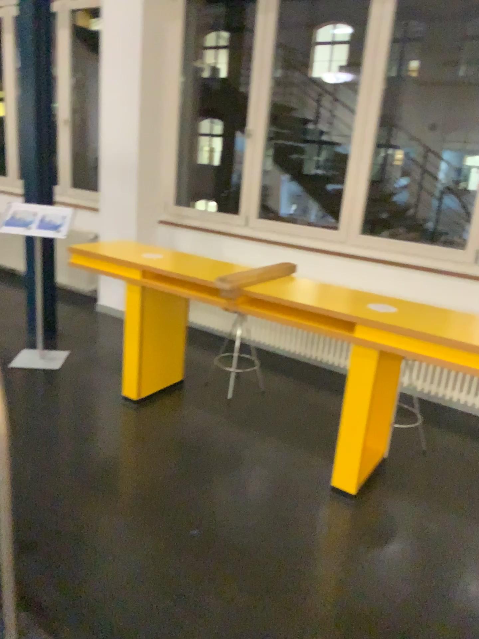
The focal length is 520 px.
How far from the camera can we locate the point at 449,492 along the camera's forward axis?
8.56 ft

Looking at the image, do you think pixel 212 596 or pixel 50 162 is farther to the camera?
pixel 50 162

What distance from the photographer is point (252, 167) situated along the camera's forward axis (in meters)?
4.19

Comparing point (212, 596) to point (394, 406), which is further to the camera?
point (394, 406)

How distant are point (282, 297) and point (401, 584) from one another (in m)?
1.32

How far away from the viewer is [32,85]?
12.0ft

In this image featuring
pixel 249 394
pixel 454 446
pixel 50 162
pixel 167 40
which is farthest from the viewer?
pixel 167 40

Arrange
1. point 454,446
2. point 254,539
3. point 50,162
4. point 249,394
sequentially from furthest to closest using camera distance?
point 50,162
point 249,394
point 454,446
point 254,539

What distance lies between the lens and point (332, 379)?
3.82 m

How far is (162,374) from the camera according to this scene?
131 inches

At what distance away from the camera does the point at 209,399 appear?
3.35m

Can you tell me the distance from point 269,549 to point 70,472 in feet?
3.34

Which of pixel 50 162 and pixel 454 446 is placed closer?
pixel 454 446

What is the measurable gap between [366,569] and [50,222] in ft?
8.70

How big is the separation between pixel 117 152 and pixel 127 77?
60 centimetres

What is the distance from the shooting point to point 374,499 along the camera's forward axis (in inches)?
97.7

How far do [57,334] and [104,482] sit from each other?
6.67ft

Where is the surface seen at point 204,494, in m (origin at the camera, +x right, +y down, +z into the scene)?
(-0.16, 0.84, 2.40)

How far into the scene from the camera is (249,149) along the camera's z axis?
4180 mm

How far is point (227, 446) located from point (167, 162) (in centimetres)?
276

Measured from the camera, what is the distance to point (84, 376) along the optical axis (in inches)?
138

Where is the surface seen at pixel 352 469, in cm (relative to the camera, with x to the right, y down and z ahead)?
(53, 74, 245)

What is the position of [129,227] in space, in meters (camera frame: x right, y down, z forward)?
(-0.96, -0.75, 4.61)
